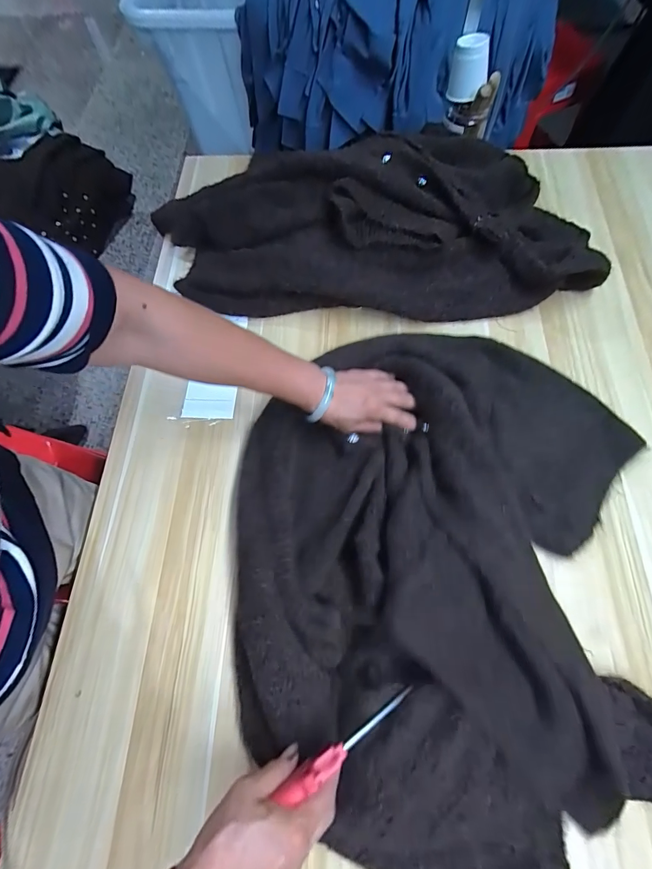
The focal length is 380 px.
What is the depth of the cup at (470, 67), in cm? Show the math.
Opposite edges: (475, 32), (463, 103)
True span: about 11.6 cm
Span in pixels = sqrt((475 - 463)^2 + (103 - 32)^2) = 72 px
Depth = focal length * true span / span in pixels = 380 * 11.6 / 72 = 61.2 cm
